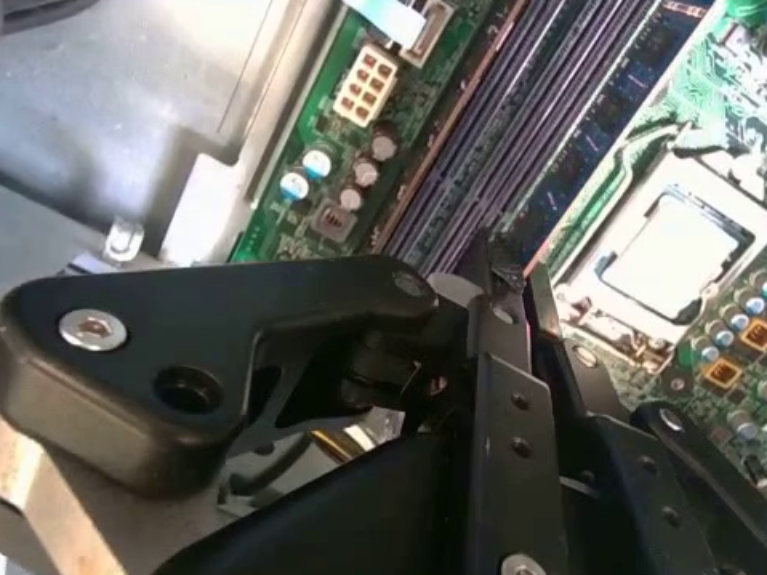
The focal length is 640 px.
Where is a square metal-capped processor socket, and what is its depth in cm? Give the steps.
Pixel: (676, 241)
Endpoints: (608, 314), (728, 183)
Apparent span = sqrt((728 - 608)**2 + (314 - 183)**2) = 178 px
Real span ~ 5.5 cm
Distance = focal length * real span / apparent span = 640 * 5.5 / 178 = 19.8 cm
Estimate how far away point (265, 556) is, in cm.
6.1
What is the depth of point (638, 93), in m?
0.146
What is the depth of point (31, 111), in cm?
19.5
